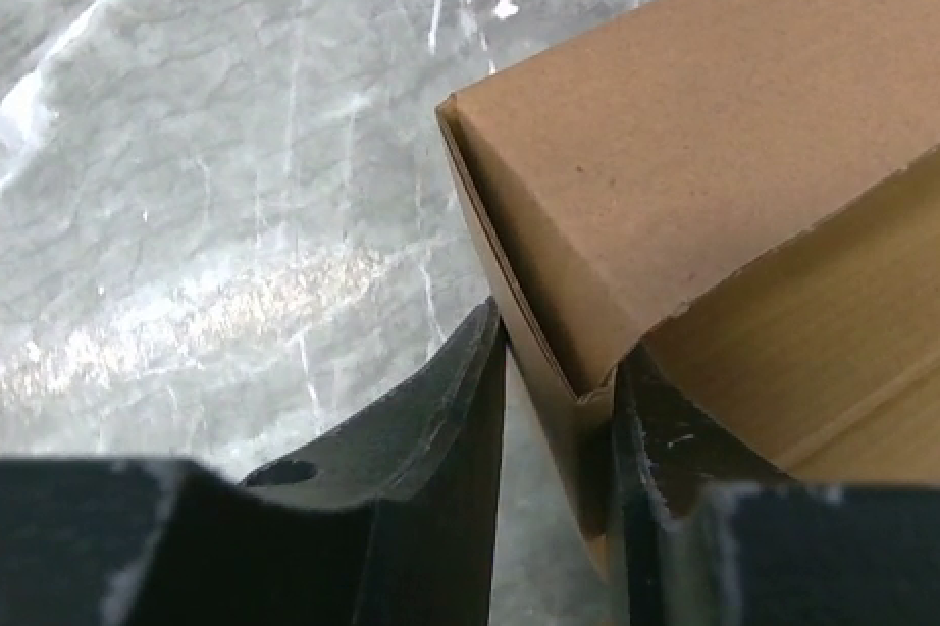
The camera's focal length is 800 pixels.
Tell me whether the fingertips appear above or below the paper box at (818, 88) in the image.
below
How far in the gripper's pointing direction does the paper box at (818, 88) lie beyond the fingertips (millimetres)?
17 millimeters
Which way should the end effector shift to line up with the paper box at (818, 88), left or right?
right
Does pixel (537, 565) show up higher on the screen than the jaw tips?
no
